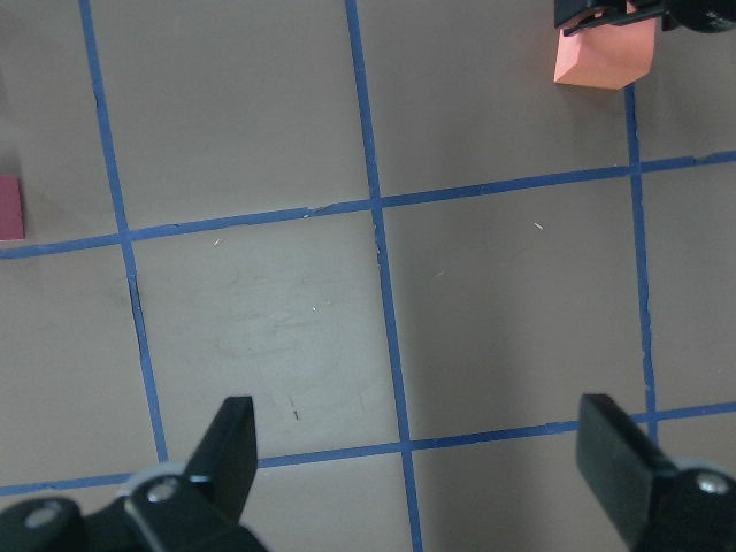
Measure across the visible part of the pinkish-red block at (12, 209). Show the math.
Physical span ≈ 5.8 cm
Edges: (12, 176), (12, 239)
Apparent span = 239 - 176 = 63 px
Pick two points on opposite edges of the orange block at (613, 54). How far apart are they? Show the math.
Physical span ≈ 7.4 cm
Edges: (558, 54), (652, 54)
Apparent span = 652 - 558 = 94 px
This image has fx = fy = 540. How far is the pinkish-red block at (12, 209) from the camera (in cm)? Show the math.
Distance = focal length × physical span / apparent span = 540 × 5.8 / 63 = 49.7 cm
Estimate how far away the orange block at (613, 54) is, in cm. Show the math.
Distance = focal length × physical span / apparent span = 540 × 7.4 / 94 = 42.5 cm
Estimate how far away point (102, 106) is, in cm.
49.0
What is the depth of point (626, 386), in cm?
51.4
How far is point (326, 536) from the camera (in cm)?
53.8
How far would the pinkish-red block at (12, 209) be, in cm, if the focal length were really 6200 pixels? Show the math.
Distance = focal length × physical span / apparent span = 6200 × 5.8 / 63 = 570.8 cm
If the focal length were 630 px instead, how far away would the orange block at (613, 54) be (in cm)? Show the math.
Distance = focal length × physical span / apparent span = 630 × 7.4 / 94 = 49.6 cm
